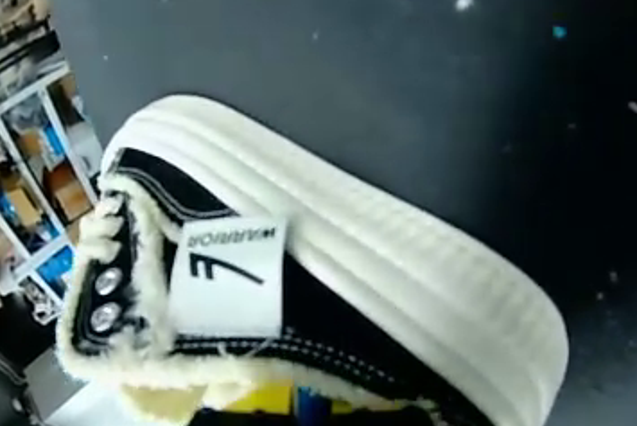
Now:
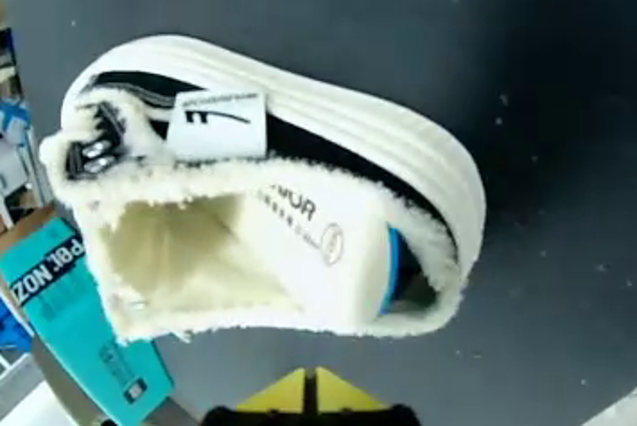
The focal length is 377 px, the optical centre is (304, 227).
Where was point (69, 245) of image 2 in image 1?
hidden
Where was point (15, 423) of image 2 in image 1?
[96, 390]
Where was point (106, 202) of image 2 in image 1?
[116, 367]
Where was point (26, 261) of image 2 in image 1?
hidden
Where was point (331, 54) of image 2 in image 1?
[388, 152]
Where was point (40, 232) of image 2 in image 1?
hidden
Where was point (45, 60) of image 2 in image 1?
[94, 81]
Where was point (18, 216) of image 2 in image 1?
hidden
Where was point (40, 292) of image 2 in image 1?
hidden
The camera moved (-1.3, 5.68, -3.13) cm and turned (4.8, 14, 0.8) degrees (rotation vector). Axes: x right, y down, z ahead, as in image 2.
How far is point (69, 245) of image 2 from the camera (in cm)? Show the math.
Same point in image 1: hidden, so can't triangulate
Estimated depth ≈ 49.7 cm
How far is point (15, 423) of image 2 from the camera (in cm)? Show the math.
Same point in image 1: (96, 390)
Lens distortion: too large to triangulate
Estimated depth ≈ 258.8 cm
